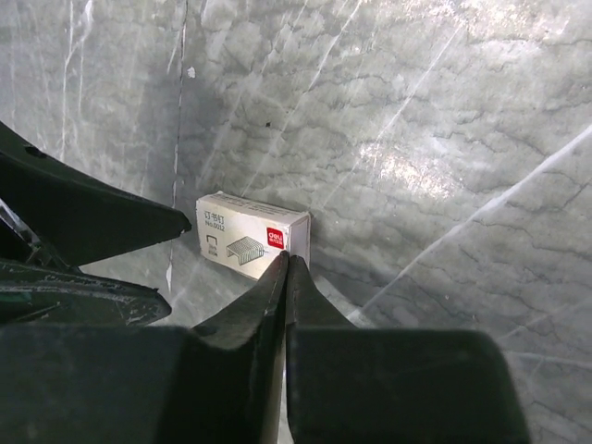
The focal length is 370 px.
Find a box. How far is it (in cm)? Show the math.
Position in the image: (243, 233)
Edges: (243, 273), (260, 203)
Span in the image = √((260 − 243)² + (273 − 203)²) = 72 px
Real span ≈ 3.4 cm
Depth = focal length × real span / span in the image = 370 × 3.4 / 72 = 17.5 cm
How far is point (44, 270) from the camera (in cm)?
13.5
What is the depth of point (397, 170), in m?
0.121
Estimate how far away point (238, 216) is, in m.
0.158
